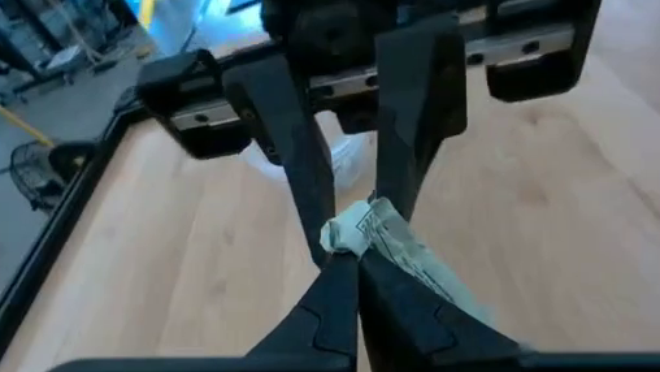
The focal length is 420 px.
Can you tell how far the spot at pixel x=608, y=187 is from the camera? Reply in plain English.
The spot at pixel x=608, y=187 lies at roughly 27.1 cm from the camera.
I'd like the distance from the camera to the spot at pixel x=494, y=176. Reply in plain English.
The picture puts the spot at pixel x=494, y=176 at a depth of 30.9 cm.
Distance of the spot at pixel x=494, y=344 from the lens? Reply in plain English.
From where the picture was taken, the spot at pixel x=494, y=344 is about 6.0 cm away.
